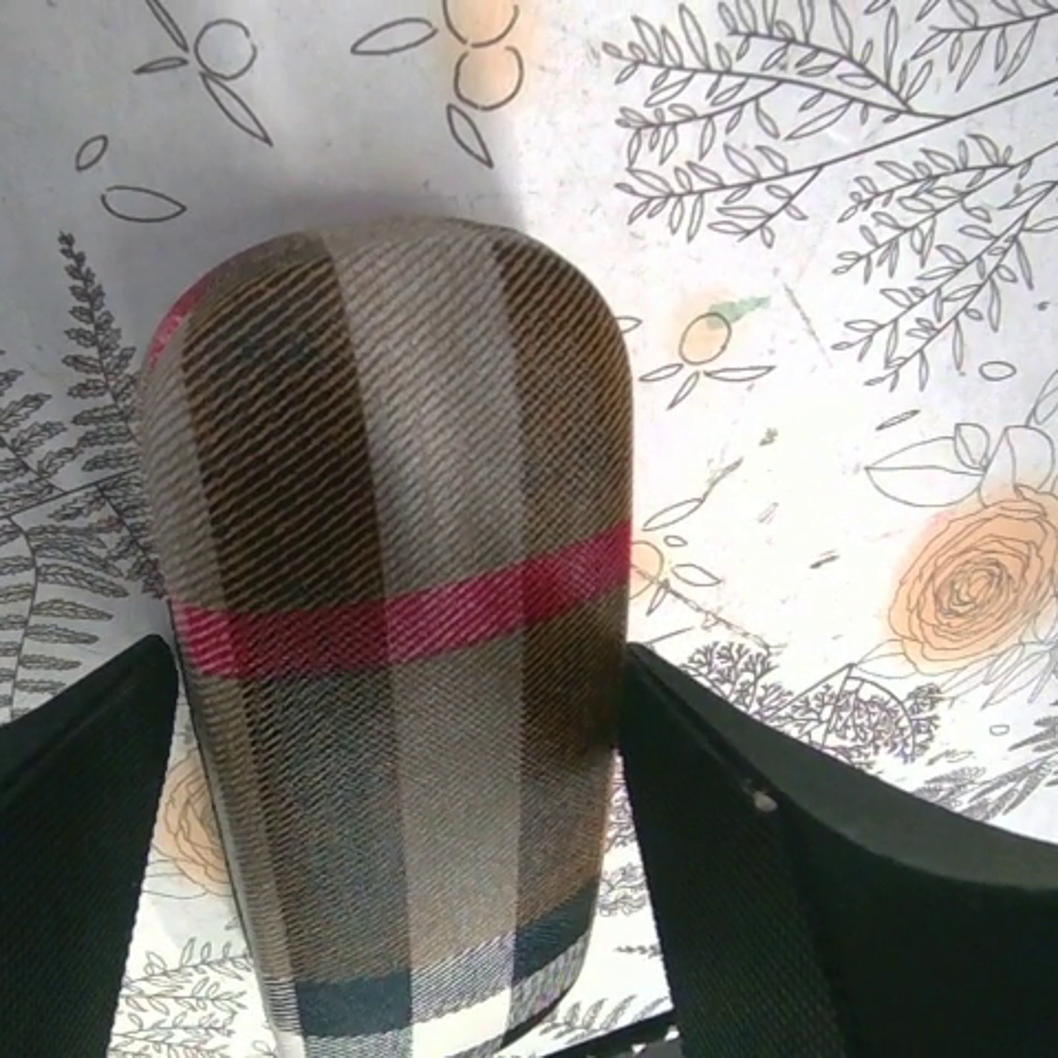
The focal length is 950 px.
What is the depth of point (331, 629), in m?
0.116
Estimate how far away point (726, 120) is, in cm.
12.9
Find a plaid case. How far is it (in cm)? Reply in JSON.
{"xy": [389, 406], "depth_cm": 10.6}
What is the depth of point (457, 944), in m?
0.144
